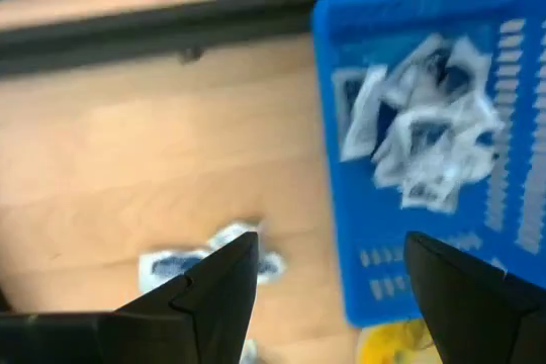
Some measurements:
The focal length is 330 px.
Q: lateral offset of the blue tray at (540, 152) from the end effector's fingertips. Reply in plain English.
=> I'd say 4.2 inches to the right.
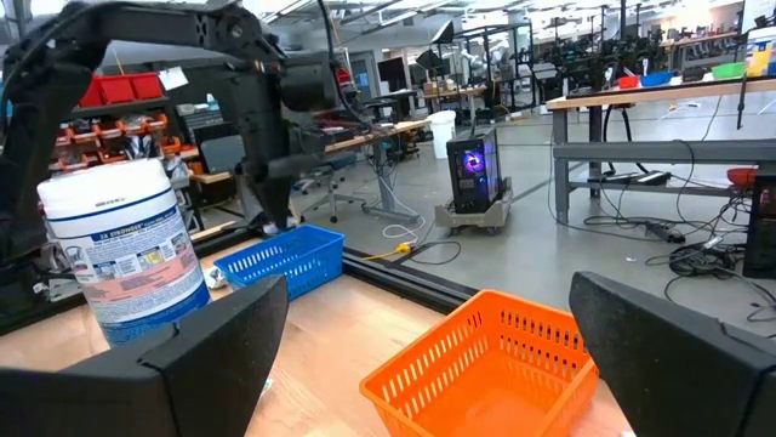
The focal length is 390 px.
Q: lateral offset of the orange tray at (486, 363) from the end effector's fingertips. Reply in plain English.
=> I'd say 2.9 inches to the right.
